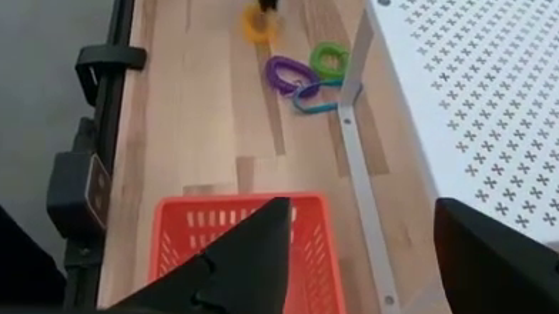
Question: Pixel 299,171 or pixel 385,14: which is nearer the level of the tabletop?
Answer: Pixel 299,171

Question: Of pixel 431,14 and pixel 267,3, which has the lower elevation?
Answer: Pixel 267,3

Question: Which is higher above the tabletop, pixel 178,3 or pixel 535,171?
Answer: Pixel 535,171

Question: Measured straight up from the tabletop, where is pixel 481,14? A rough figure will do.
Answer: 14 centimetres

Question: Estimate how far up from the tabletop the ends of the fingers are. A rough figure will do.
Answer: 24 centimetres

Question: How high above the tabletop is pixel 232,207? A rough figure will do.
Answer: 5 centimetres

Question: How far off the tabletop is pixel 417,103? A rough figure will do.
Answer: 14 centimetres

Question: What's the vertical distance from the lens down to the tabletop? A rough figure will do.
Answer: 33 centimetres

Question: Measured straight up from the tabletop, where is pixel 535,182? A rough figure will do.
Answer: 14 centimetres

